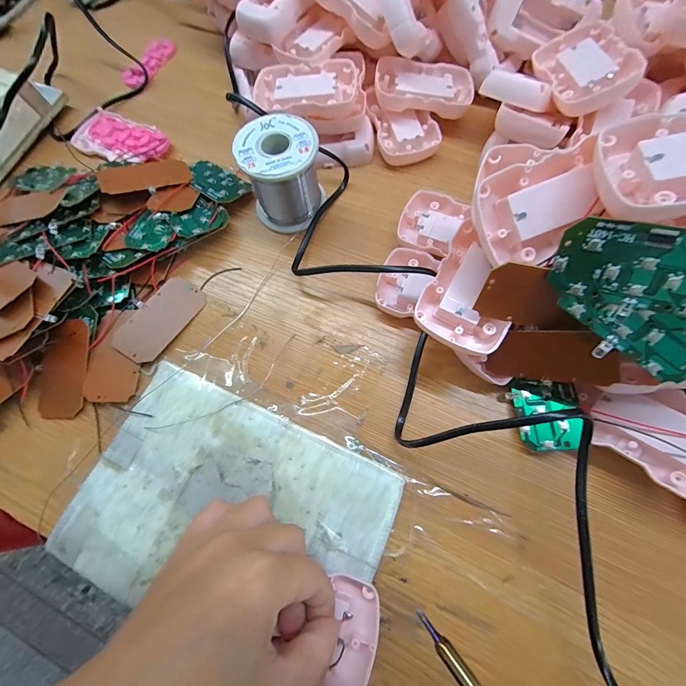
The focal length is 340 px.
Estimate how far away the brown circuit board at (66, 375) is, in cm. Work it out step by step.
Edges: (68, 319), (58, 419)
Actual size ≈ 7.7 cm
Size in the image = √((68 - 58)² + (419 - 319)²) = 100 px
Distance from the camera = focal length × actual size / size in the image = 340 × 7.7 / 100 = 26.2 cm
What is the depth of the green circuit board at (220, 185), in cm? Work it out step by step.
Edges: (189, 167), (245, 195)
Actual size ≈ 5.8 cm
Size in the image = √((245 - 189)² + (195 - 167)²) = 63 px
Distance from the camera = focal length × actual size / size in the image = 340 × 5.8 / 63 = 31.3 cm
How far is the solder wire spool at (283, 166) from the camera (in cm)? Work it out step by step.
Edges: (279, 113), (279, 233)
Actual size ≈ 9.8 cm
Size in the image = 233 - 113 = 120 px
Distance from the camera = focal length × actual size / size in the image = 340 × 9.8 / 120 = 27.8 cm
